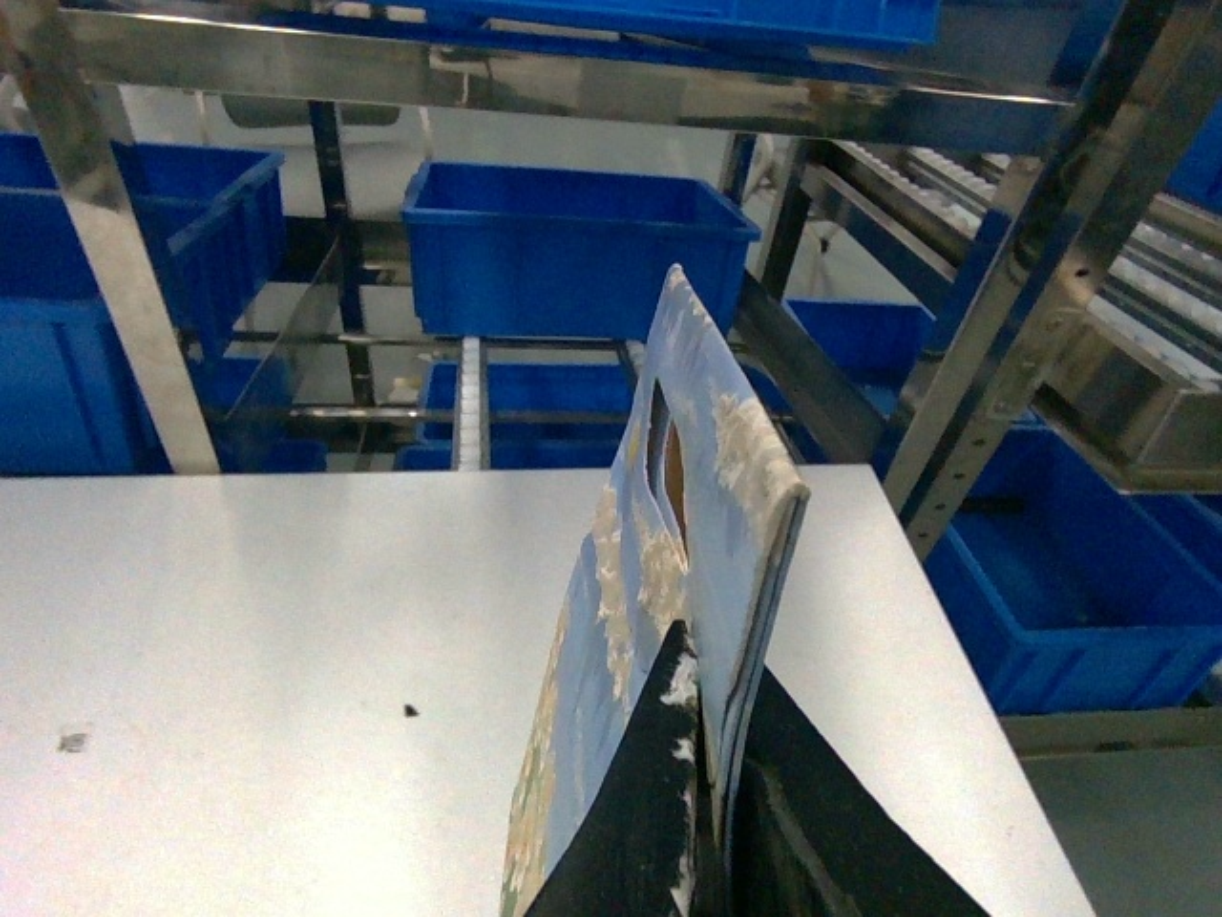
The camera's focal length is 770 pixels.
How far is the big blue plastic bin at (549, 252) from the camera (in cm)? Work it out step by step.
Actual size: about 44.0 cm
Edges: (411, 246), (743, 261)
Size in the image = sqrt((743 - 411)^2 + (261 - 246)^2) = 332 px
Depth = focal length * actual size / size in the image = 770 * 44.0 / 332 = 102.0 cm
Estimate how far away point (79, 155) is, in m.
0.460
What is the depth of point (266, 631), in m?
0.547
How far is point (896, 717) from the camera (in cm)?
56.1
